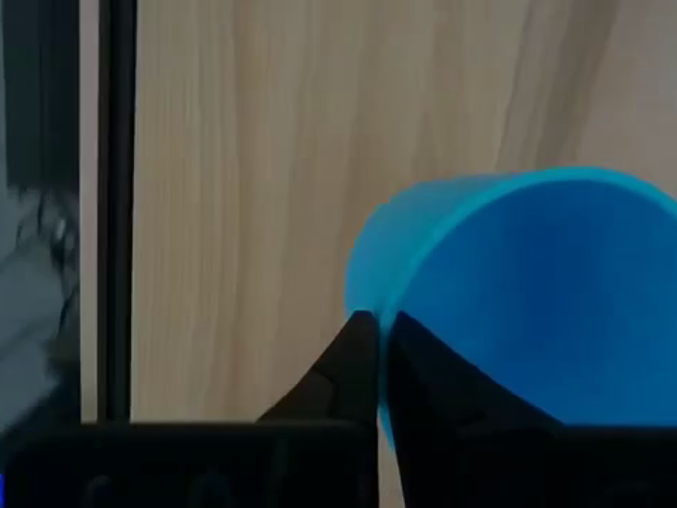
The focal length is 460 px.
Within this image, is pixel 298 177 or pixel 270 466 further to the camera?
pixel 298 177

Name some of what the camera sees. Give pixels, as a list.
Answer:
- cup (554, 295)

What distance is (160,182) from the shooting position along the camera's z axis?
25.2 cm

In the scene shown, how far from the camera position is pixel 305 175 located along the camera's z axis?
0.812ft

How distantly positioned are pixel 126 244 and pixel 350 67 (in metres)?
0.167

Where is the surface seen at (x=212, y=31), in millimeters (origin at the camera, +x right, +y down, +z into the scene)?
(-64, -113, 234)

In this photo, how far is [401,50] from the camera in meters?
0.231

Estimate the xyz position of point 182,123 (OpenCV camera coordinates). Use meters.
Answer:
(-0.083, -0.069, 0.244)

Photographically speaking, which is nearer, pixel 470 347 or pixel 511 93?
pixel 470 347

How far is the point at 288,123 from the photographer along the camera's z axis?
0.793 ft

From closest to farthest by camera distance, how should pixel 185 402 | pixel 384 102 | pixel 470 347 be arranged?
pixel 470 347 → pixel 384 102 → pixel 185 402

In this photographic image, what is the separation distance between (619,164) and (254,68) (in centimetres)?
22.8

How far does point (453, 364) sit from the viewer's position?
0.076 m

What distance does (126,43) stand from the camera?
0.245 meters

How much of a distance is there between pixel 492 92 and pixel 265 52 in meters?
0.118

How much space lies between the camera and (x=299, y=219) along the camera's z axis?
0.253m

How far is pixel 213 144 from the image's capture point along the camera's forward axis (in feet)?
0.808

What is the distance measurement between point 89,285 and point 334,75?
0.669ft
